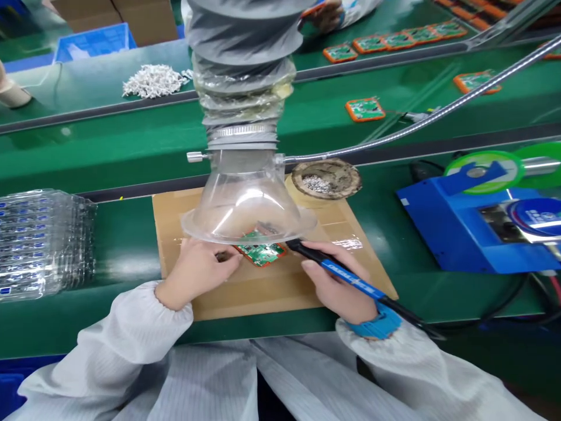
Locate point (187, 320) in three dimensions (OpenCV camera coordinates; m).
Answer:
(-0.117, 0.193, 0.216)

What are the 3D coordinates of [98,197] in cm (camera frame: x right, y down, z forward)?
(-37.1, -3.8, 28.5)

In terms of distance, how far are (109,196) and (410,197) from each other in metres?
0.57

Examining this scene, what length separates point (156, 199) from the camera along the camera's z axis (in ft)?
1.04

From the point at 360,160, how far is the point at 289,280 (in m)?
0.41

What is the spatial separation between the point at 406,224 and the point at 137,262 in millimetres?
567

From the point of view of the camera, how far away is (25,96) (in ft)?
1.08

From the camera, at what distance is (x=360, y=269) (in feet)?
0.92

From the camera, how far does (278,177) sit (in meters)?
0.24

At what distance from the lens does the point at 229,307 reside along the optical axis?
0.963 ft

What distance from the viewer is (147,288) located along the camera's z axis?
216 millimetres

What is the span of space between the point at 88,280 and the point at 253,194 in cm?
36.3

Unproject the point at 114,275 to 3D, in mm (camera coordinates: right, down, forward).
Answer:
(-328, 178, 286)

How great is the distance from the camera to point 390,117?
1.783ft

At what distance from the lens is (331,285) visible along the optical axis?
275 millimetres

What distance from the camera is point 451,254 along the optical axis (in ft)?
1.32

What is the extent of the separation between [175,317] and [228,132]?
300 mm
